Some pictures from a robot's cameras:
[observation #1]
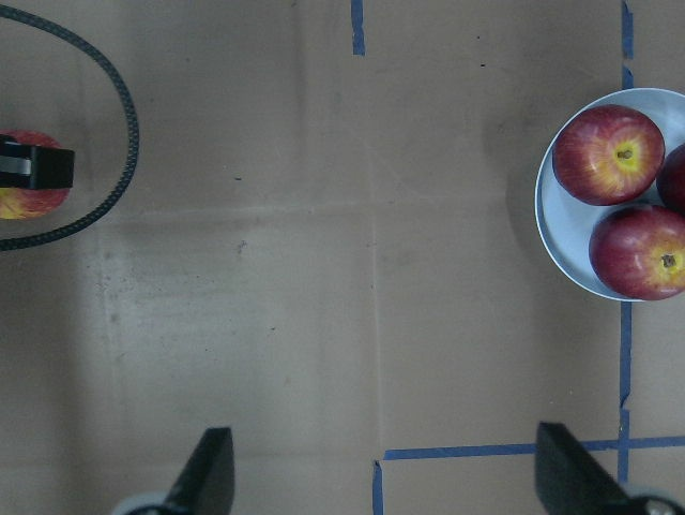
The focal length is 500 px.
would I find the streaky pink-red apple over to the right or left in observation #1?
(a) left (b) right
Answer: b
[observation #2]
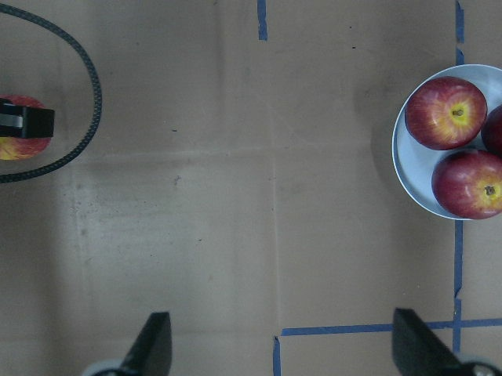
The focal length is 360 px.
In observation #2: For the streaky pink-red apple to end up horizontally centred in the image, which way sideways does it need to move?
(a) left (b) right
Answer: a
